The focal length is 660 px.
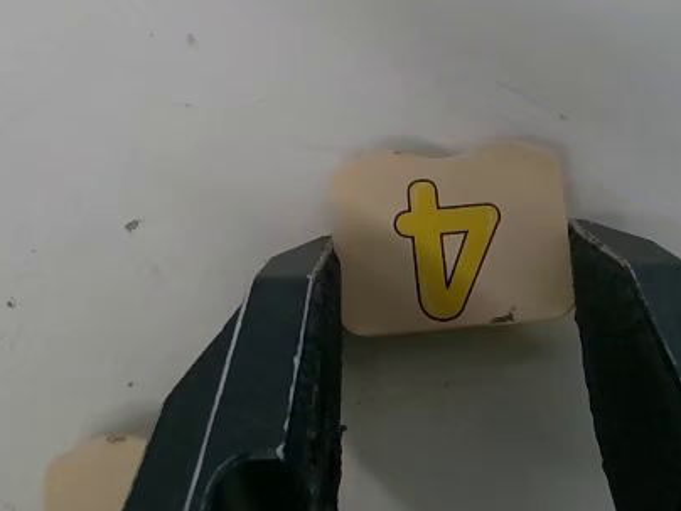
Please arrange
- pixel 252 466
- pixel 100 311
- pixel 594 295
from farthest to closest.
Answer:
1. pixel 100 311
2. pixel 594 295
3. pixel 252 466

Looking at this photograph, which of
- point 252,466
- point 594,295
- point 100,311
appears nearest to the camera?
point 252,466

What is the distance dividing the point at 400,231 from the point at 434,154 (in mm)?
16

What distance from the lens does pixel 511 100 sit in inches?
4.20

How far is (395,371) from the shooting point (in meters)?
0.096

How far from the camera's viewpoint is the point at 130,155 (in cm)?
11.2

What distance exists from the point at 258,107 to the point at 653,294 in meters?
0.070

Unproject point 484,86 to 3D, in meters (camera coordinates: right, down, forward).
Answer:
(0.024, -0.028, 0.108)

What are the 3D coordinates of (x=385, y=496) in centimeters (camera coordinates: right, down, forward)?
(0.6, 3.3, 9.1)

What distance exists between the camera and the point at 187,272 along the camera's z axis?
104 mm

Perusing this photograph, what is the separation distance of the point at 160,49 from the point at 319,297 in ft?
0.206

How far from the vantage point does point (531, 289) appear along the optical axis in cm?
9.3

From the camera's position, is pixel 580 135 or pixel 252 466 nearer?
pixel 252 466

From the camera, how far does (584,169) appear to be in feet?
0.335

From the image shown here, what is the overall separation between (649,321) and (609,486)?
25mm

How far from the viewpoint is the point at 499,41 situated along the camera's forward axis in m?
0.110

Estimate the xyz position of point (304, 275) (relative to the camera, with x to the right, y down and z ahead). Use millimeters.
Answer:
(-4, 2, 83)

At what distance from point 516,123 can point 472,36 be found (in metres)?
0.018

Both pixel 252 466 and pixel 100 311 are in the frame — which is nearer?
pixel 252 466

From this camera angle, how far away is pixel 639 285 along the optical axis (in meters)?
0.071

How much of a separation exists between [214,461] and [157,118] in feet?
0.229

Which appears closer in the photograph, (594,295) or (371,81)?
(594,295)

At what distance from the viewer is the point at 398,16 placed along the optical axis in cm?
11.4
